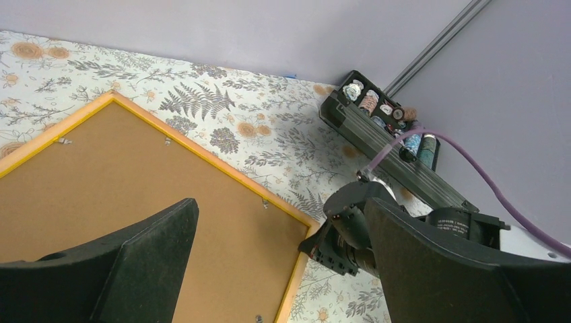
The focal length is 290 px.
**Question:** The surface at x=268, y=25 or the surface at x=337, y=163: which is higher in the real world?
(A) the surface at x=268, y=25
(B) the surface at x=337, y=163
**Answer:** (A)

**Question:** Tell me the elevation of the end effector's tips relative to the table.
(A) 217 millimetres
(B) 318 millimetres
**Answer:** (B)

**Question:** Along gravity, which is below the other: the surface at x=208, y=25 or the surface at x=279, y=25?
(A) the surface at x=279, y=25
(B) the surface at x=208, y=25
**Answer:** (B)

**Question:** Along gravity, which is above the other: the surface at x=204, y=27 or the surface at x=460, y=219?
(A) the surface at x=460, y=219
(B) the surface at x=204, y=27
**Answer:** (A)

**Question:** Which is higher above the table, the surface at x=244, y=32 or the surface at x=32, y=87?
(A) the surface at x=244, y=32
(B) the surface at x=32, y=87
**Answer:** (A)

